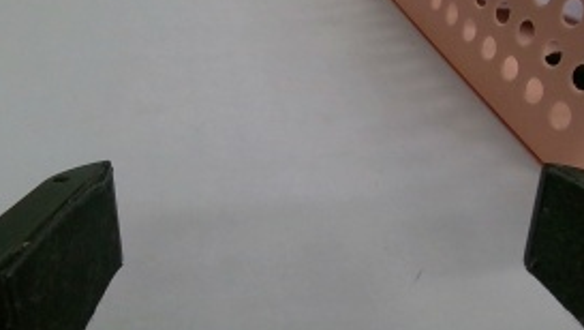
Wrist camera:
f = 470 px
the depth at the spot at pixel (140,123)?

I'd estimate 21.0 centimetres.

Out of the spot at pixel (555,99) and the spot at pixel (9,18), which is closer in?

The spot at pixel (555,99) sits closer.

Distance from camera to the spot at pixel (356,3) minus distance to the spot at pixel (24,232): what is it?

It's 24.7 centimetres deeper.

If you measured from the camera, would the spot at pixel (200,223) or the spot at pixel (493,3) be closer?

Should be the spot at pixel (200,223).

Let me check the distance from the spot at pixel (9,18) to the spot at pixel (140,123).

roughly 13.2 centimetres

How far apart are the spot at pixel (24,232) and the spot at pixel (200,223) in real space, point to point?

Estimated: 10.5 centimetres.

